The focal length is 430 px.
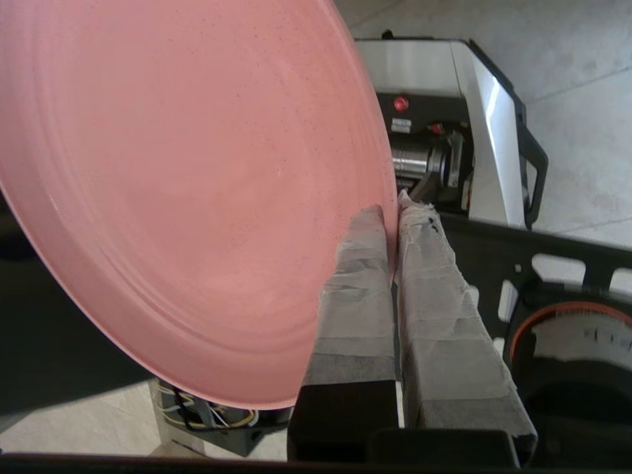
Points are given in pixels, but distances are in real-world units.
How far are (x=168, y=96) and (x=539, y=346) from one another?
0.241 meters

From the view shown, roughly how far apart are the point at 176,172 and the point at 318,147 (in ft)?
0.276

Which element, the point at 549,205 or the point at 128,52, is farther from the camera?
the point at 549,205

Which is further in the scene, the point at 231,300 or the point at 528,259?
the point at 528,259

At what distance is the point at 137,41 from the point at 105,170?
0.069 metres

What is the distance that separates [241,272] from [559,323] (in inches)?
7.59

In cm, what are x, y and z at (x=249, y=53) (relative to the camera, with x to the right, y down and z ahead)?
(-2.5, -6.9, 16.2)

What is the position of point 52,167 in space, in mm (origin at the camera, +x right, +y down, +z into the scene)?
(-126, -33, 217)

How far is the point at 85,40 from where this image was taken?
0.618 ft

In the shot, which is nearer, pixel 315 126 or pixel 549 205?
pixel 315 126

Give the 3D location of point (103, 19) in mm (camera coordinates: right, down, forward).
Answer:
(-86, -89, 181)

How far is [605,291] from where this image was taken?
0.262m

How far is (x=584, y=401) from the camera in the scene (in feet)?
0.683

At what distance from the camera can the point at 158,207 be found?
0.738 ft

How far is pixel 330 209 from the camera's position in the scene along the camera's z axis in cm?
17.4

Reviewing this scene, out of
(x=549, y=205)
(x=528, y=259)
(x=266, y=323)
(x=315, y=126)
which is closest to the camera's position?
(x=315, y=126)

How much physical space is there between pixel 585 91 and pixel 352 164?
3.173 feet

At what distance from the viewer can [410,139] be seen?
0.826 meters

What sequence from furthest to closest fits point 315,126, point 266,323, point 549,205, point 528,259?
point 549,205
point 528,259
point 266,323
point 315,126

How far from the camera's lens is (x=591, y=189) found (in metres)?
0.934

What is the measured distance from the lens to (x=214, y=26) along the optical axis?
16.3 centimetres

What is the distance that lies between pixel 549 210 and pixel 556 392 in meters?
0.913

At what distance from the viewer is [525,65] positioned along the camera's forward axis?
3.002ft
